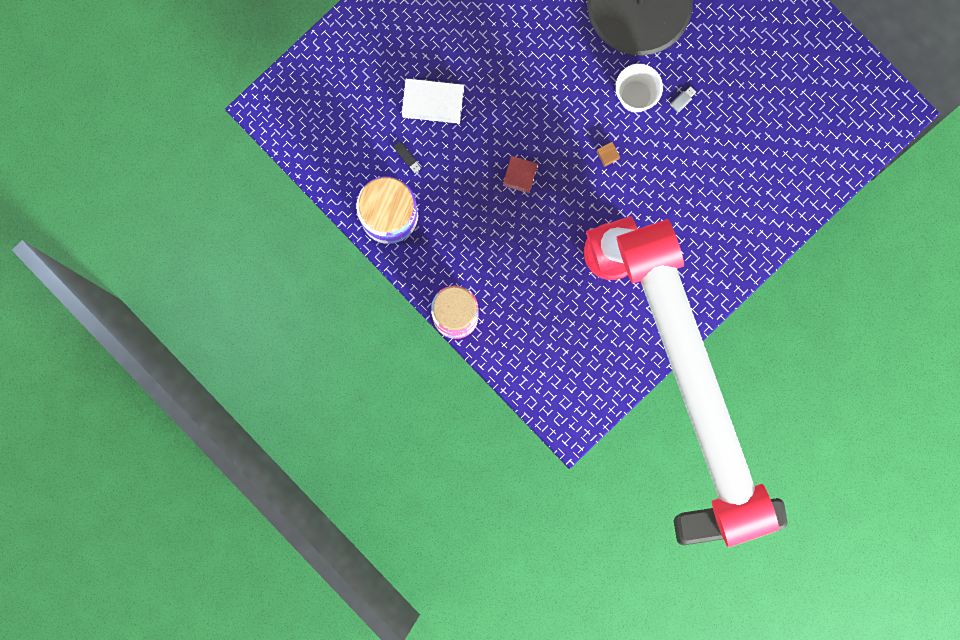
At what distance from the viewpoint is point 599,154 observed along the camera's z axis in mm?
3794

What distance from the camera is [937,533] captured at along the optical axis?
4.485 metres

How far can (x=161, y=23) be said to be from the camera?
179.33 inches

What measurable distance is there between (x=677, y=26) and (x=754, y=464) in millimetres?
990

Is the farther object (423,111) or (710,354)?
(710,354)

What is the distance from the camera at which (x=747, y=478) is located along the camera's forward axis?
3.239 meters

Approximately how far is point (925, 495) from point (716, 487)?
133.6cm

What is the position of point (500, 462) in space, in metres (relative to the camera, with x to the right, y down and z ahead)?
(0.036, 0.251, 4.494)

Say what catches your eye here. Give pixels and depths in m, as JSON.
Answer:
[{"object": "cup", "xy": [639, 87], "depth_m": 3.820}, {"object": "USB stick", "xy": [406, 156], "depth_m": 3.806}]

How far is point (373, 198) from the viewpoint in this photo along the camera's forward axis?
367.4 centimetres

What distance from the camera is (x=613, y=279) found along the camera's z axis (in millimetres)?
3789

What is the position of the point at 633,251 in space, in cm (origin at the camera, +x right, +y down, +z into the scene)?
(19.3, -8.6, 319.8)

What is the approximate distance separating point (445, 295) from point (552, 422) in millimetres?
281

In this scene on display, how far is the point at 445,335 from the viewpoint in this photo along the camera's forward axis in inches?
148.41

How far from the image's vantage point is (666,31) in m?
3.812

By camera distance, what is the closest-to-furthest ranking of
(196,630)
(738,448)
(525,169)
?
(738,448)
(525,169)
(196,630)

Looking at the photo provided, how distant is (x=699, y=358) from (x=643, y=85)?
0.721m

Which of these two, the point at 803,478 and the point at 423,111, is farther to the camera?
the point at 803,478
